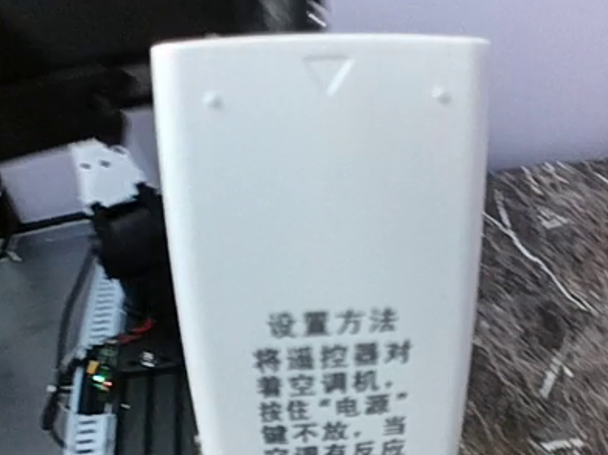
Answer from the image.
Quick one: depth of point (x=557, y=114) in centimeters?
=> 74.5
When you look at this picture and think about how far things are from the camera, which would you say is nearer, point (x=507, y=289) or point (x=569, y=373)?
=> point (x=569, y=373)
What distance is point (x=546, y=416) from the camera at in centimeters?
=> 42.1
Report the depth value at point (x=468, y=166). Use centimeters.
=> 4.9
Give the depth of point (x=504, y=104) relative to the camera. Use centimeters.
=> 72.2
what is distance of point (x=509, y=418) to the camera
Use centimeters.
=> 42.7
